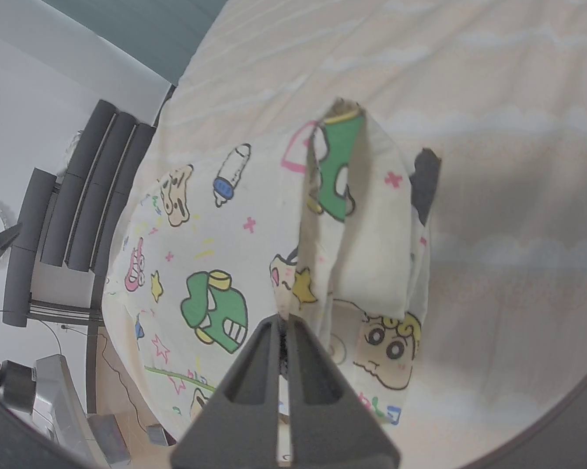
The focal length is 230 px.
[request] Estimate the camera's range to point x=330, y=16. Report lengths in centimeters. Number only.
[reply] 19.3
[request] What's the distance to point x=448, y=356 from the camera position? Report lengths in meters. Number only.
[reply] 0.091
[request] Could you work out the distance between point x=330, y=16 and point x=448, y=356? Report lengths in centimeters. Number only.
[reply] 32.9
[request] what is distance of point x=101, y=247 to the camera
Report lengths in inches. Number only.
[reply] 48.5
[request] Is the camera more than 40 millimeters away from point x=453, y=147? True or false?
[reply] True
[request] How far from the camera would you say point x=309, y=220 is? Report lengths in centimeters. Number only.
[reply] 7.9
